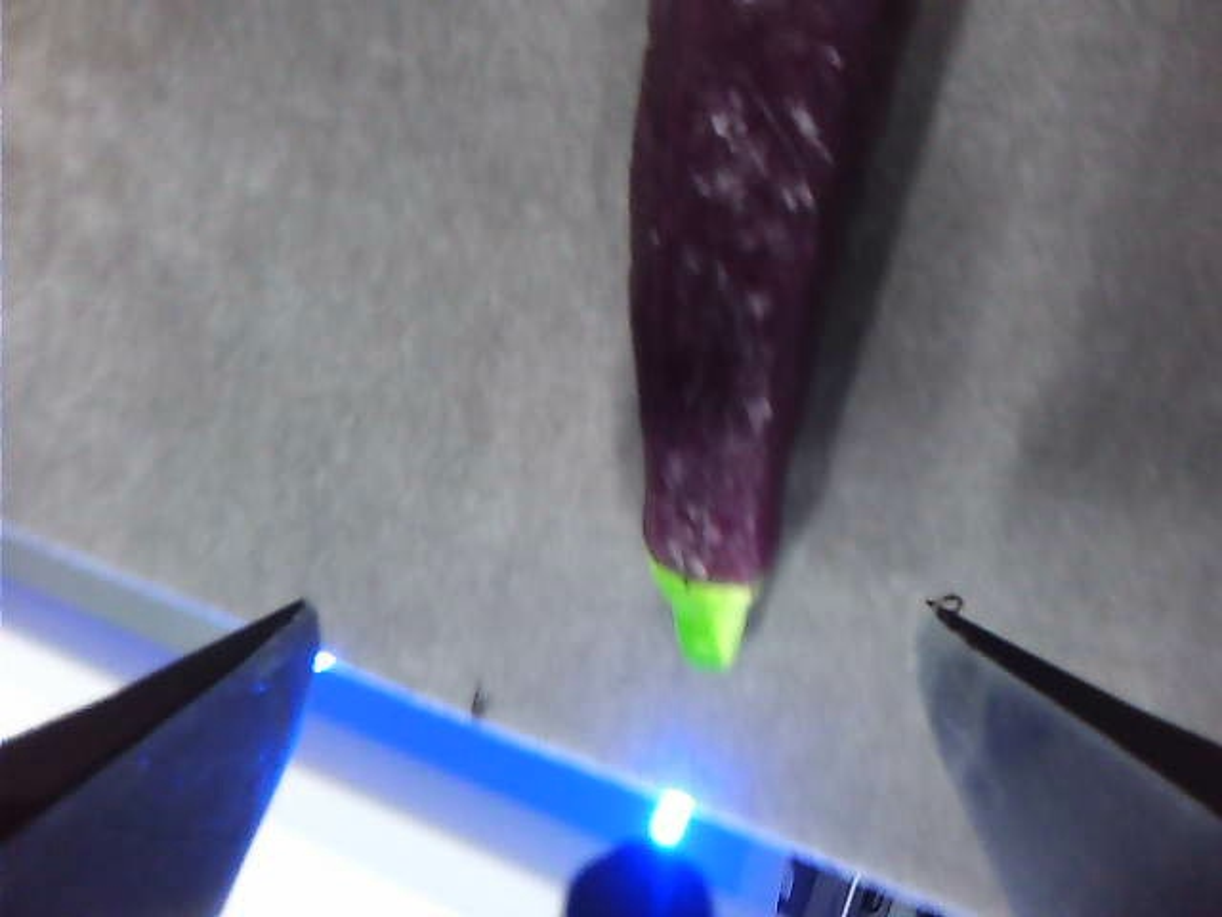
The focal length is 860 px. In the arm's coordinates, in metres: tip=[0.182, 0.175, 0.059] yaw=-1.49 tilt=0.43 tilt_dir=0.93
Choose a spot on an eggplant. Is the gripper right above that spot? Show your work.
Eggplant: pixel (736, 287)
Going straight down, the gripper lands at: (678, 579)
Offset right in the picture ~ 0.011 m
Offset up in the picture ~ 0.053 m
Picture right, in the arm's axes = (cos(yaw), sin(yaw)) = (cos(-1.49), sin(-1.49)) = (0.081, -0.997)
Picture up, in the arm's axes = (-sin(yaw), cos(yaw)) = (0.997, 0.081)
Move = offset right * picture right + offset up * picture up = 0.011 * (0.081, -0.997) + 0.053 * (0.997, 0.081) = (0.054, -0.007) m
Goal = tip + move = (0.182, 0.175) + (0.054, -0.007) = (0.236, 0.168) m
Distance to move = sqrt(0.054**2 + (-0.007)**2) = 0.054 m
Lined up (within 0.02 m)? 0.054 >= 0.02, so no
